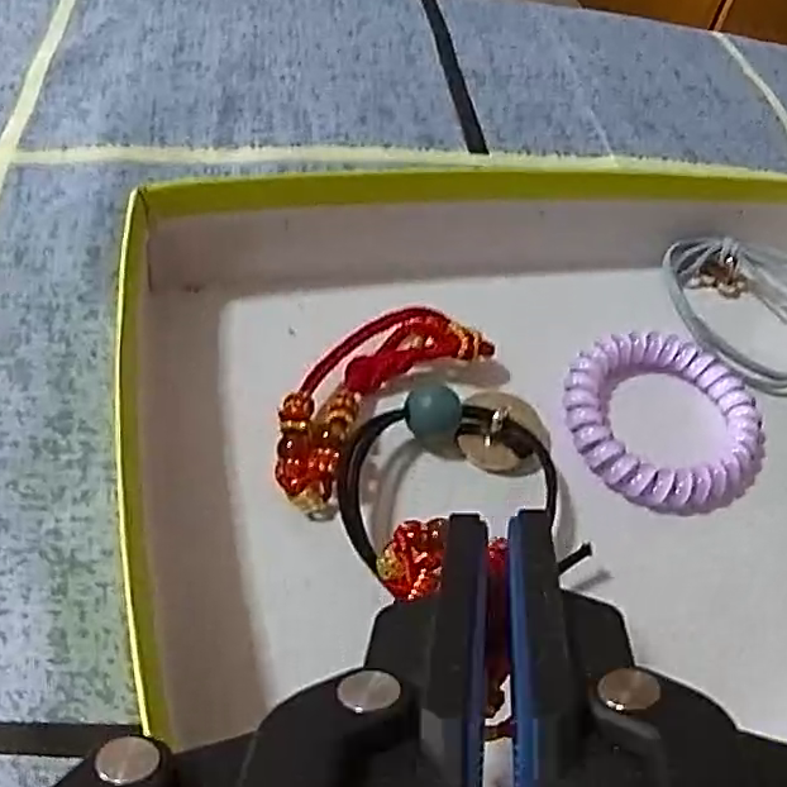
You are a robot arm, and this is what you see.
From the purple coil at pixel (697, 489) to the tray at pixel (248, 597) it is 10.5 centimeters.
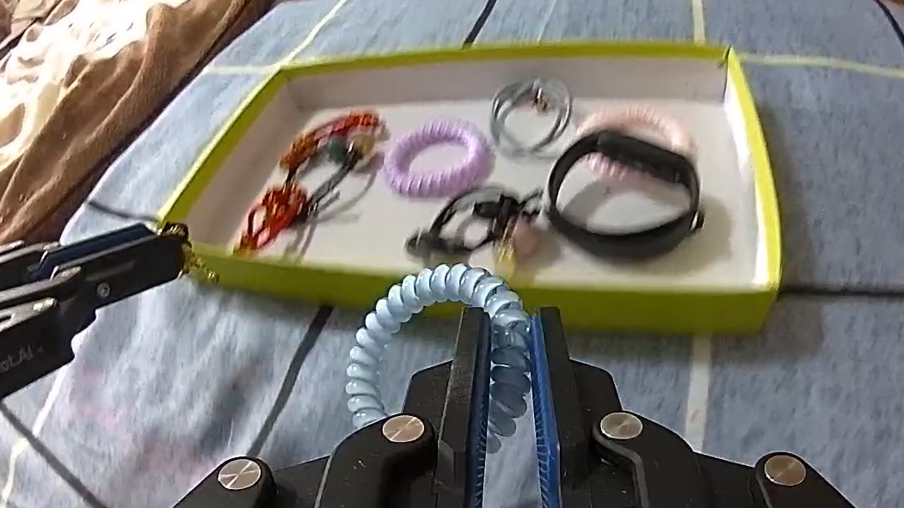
From the tray at pixel (697, 299) to the black wristband at pixel (620, 148) it is 8.1 centimeters.
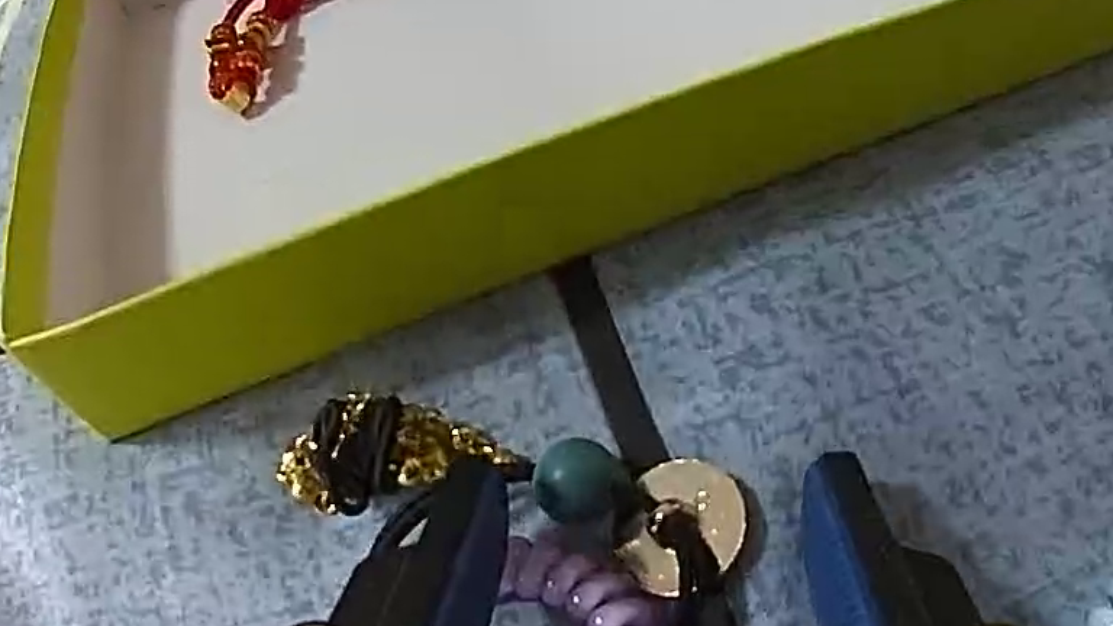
From the teal bead at pixel (578, 477) to the red charm at pixel (241, 45) it is 13.5 centimeters.
